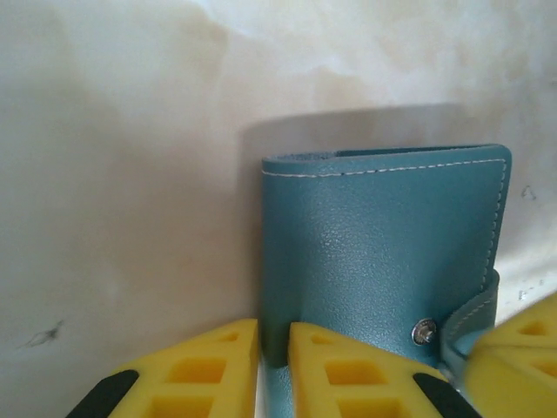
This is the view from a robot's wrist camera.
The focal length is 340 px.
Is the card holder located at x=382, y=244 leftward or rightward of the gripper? right
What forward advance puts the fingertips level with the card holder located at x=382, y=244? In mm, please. 8
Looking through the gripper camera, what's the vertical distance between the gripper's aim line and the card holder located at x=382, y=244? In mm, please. up 25
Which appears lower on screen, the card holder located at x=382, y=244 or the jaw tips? the jaw tips
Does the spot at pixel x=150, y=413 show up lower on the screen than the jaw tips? yes
